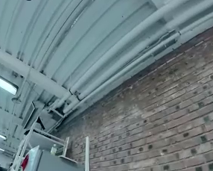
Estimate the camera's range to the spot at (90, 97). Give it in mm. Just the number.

1714

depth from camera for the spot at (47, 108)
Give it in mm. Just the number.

2214

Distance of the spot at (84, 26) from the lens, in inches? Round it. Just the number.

62

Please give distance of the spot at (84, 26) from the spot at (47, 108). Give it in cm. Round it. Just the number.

175

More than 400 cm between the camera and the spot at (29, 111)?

no

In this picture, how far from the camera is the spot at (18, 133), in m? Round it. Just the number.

3.27

